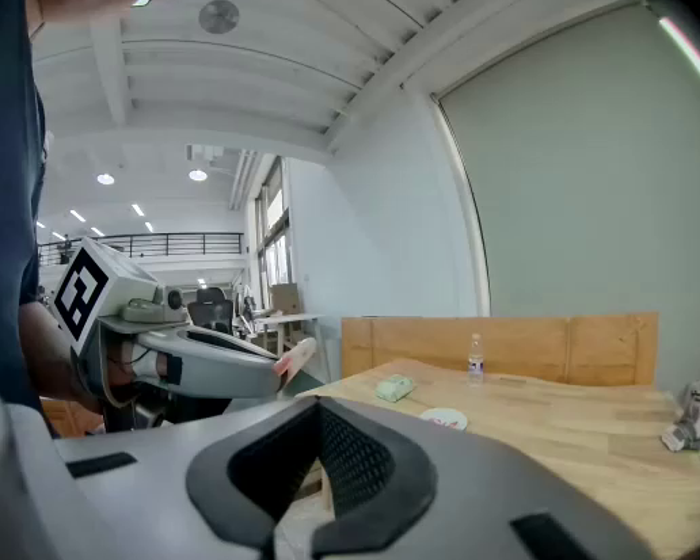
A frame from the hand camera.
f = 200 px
1. is the plate located at 444,418 closer than 0.3 m to the camera
No.
2. How much distance separates the camera from the surface at 289,181, in metres? Digits only.
3.22
3. How far into the scene is the surface at 358,120, counting from the camera, in metres? Digits only.
1.75
4. the camera and the surface at 472,309 more than 2 m apart?
No.
5. Of the surface at 248,209 and the surface at 350,179, which sits deeper in the scene?
surface at 248,209
6. How far apart, point to point, are the surface at 248,209 and the plate located at 444,418, in metres? Digits only.
7.15
7. At what distance from the camera does the surface at 479,243 appear, in metres? Digits only.
1.16
8. The surface at 162,190 — depth, in metres? Digits only.
4.59
